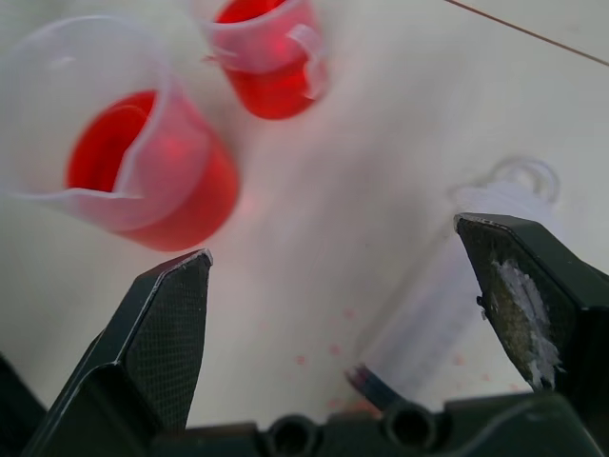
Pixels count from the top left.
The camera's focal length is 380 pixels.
distance from camera to the surface at (385, 292) (meters) ... 0.205
the surface at (576, 78) camera range (meters) ... 0.233
the surface at (300, 68) depth (from camera) (meters) ... 0.215
camera-to-surface at (579, 33) distance (meters) ... 0.245
farthest of the surface at (272, 403) and the surface at (141, 309) ... surface at (272, 403)
the surface at (576, 78) to the surface at (322, 355) straight line (meters) ... 0.231
the surface at (322, 355) depth from viewpoint (meters) ... 0.198
the surface at (579, 33) to the surface at (272, 403) dist (meters) ... 0.299
